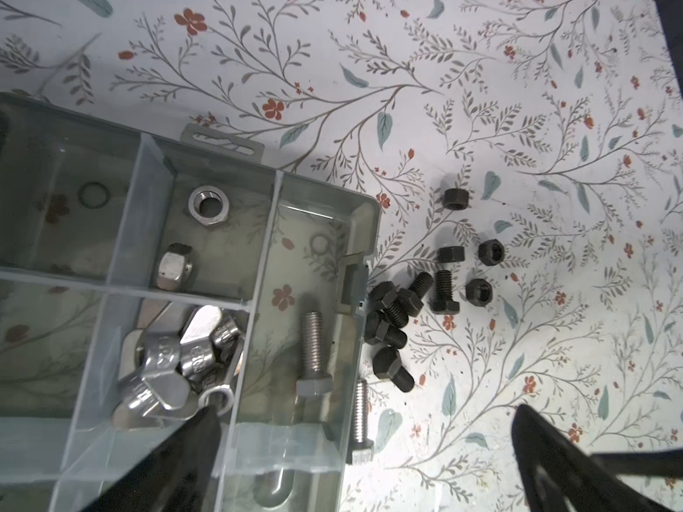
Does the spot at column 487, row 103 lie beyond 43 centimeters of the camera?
Nope
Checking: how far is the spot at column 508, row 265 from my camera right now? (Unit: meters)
Approx. 0.276 meters
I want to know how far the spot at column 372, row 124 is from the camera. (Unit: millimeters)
Approx. 250 millimeters
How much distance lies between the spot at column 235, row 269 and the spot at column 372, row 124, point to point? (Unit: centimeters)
Approx. 15.6 centimeters
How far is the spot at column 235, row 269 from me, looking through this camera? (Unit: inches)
Approx. 8.3 inches
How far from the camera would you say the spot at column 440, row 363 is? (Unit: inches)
Approx. 9.8 inches
